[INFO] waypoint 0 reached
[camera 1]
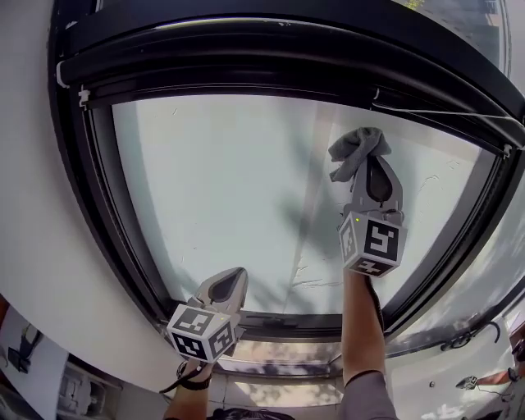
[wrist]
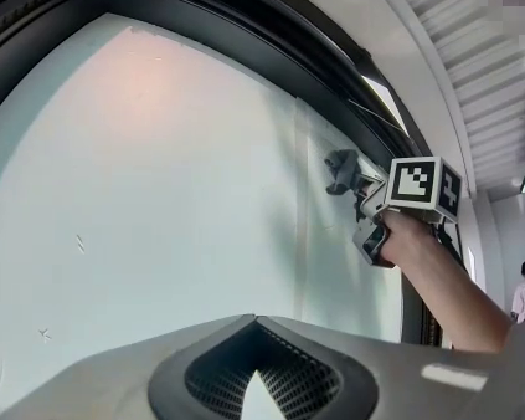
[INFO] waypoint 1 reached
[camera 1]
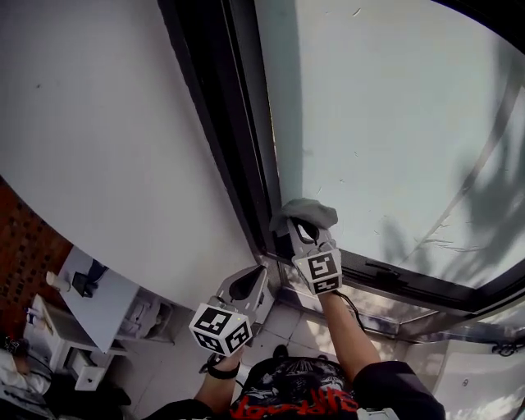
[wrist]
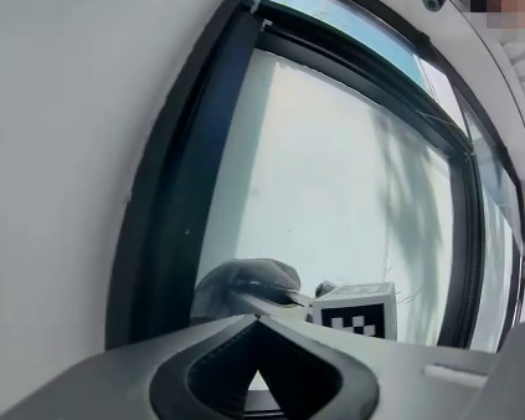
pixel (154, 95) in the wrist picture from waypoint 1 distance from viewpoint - 193 millimeters.
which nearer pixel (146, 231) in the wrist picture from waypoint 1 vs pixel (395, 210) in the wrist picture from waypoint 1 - Pixel (146, 231) in the wrist picture from waypoint 1.
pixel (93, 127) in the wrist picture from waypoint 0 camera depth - 142 millimeters.
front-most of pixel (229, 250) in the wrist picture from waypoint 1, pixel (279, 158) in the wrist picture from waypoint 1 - Pixel (229, 250) in the wrist picture from waypoint 1.
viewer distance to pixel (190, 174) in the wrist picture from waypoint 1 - 219 millimeters.
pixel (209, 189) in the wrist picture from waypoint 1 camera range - 224 millimeters.
